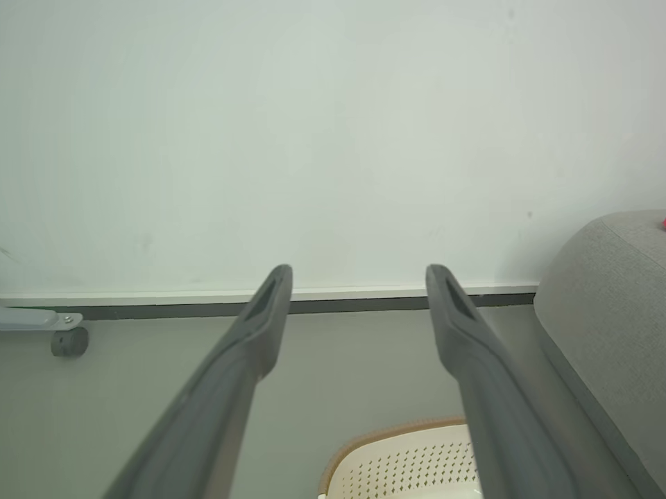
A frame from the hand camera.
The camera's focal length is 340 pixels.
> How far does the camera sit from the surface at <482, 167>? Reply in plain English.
Depth: 61 centimeters.
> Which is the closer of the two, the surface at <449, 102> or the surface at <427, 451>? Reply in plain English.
Looks like the surface at <427, 451>.
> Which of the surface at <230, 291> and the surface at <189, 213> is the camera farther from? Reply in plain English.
The surface at <230, 291> is the more distant one.
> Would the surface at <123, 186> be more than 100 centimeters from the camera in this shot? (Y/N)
N
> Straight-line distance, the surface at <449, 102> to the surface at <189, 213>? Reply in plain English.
Straight line: 49 centimeters.
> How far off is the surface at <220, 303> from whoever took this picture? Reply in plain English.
Roughly 73 centimeters.
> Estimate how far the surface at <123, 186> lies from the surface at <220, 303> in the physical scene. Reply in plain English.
Roughly 29 centimeters.
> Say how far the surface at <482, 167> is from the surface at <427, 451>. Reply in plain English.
About 49 centimeters.
